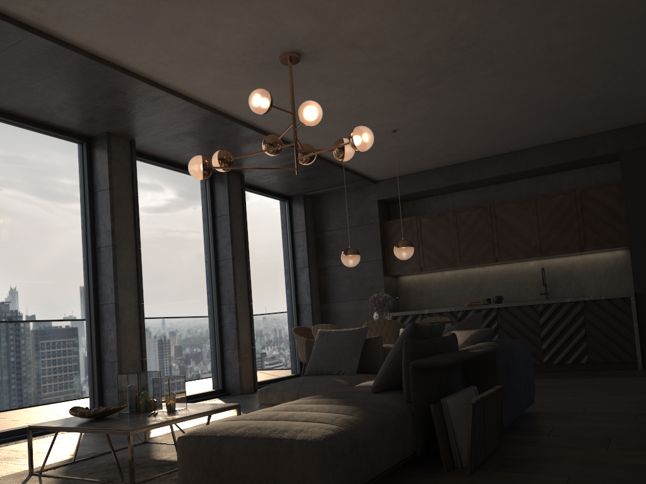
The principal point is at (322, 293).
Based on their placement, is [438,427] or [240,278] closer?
[438,427]

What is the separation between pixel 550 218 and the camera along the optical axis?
7.63 meters

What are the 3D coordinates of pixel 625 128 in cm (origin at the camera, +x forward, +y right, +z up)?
(707, 384, 208)

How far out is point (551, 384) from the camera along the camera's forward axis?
6094 millimetres

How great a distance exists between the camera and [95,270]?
586 cm

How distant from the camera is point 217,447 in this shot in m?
2.49

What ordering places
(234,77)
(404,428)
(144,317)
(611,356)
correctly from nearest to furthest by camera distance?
1. (404,428)
2. (234,77)
3. (144,317)
4. (611,356)

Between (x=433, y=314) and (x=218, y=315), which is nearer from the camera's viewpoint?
(x=218, y=315)

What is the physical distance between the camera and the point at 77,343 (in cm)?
564

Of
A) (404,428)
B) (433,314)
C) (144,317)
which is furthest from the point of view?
(433,314)

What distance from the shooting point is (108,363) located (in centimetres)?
575

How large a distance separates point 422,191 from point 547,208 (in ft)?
5.94

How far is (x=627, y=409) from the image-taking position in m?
4.23

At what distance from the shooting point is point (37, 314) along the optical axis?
17.4 ft

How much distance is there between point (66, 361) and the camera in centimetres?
552

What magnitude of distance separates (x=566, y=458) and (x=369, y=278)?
6.03 m

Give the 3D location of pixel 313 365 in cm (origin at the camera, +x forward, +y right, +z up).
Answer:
(487, -9, -64)

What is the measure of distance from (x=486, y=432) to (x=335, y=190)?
6.51 metres

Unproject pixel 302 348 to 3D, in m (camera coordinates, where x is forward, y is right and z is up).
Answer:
(6.87, -0.25, -0.68)

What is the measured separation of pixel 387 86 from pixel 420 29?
1.02 meters

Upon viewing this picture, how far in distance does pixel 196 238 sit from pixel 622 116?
5455 mm

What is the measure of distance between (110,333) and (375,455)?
405 centimetres
